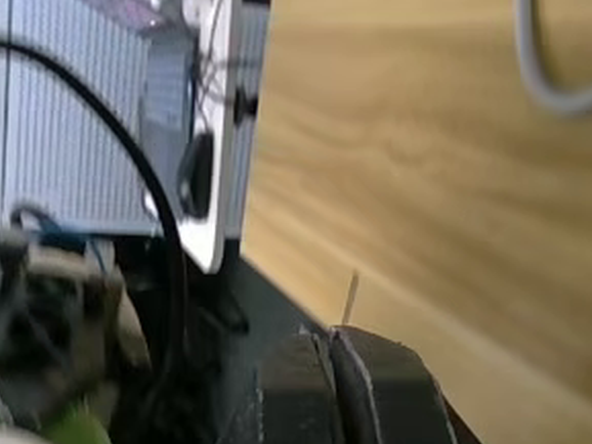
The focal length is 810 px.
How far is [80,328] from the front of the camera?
20.7 cm

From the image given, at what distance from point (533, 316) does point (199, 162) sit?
2.297 ft

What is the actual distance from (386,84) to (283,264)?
20.2 cm

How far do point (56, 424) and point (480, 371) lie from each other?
0.213 m

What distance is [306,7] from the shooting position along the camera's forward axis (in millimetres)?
604

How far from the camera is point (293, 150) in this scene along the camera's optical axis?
2.033 ft

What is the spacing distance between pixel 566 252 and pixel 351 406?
0.252 metres

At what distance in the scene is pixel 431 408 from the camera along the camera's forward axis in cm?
7.3

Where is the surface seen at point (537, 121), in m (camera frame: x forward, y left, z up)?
(0.331, -0.098, 0.040)

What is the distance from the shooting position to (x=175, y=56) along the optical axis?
44.17 inches

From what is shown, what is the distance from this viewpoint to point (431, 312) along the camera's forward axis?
15.86 inches

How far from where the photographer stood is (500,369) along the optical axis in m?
0.342

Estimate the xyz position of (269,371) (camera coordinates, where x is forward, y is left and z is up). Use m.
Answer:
(0.081, 0.003, -0.015)

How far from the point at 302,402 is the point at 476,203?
0.306m

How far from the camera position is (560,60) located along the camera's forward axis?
321 mm

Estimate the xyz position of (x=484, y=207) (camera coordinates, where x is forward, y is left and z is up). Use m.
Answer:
(0.363, -0.084, 0.006)

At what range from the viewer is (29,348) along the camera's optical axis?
19.8cm

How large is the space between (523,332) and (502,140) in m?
0.084
